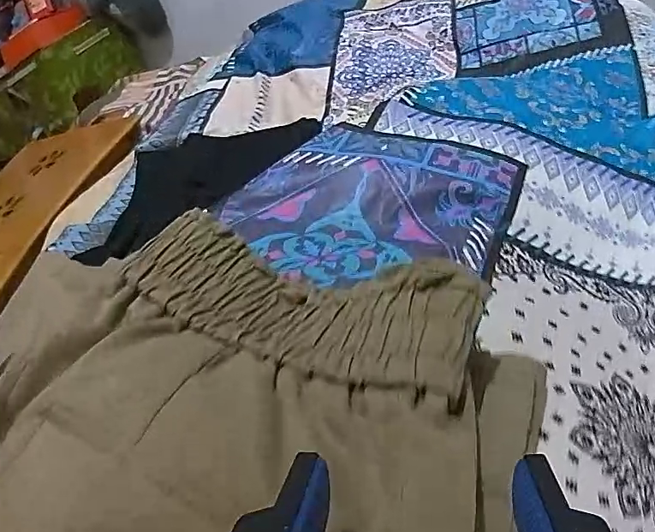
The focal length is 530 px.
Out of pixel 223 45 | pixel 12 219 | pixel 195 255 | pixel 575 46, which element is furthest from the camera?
pixel 223 45

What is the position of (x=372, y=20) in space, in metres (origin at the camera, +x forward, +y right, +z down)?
(0.726, 0.054, -0.365)

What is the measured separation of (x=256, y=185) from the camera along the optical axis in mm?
391

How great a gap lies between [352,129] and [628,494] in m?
0.32

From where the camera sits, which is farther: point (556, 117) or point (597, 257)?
point (556, 117)

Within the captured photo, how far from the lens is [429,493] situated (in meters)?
0.14

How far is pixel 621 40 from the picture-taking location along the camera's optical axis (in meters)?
0.51

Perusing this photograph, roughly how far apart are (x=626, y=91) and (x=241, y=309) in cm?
48.1

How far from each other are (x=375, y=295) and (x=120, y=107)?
1.00 metres

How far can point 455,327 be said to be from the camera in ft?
0.61

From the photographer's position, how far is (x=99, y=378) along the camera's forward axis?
19.0 cm

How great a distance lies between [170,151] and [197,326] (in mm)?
493

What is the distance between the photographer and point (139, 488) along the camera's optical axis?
0.15 metres

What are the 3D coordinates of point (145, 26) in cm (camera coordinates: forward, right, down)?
(162.3, -64.5, -82.8)

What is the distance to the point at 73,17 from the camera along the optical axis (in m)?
1.43

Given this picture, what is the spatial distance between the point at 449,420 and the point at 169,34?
186.3 cm

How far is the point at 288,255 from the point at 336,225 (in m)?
0.04

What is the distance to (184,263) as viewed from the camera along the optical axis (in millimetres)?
237

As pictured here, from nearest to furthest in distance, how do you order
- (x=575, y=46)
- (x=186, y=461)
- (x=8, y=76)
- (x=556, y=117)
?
(x=186, y=461) < (x=556, y=117) < (x=575, y=46) < (x=8, y=76)

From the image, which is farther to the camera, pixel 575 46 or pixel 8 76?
pixel 8 76

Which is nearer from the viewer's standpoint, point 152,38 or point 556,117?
point 556,117

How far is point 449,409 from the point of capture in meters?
0.16

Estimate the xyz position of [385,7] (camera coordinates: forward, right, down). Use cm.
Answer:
(73.6, 7.3, -39.6)
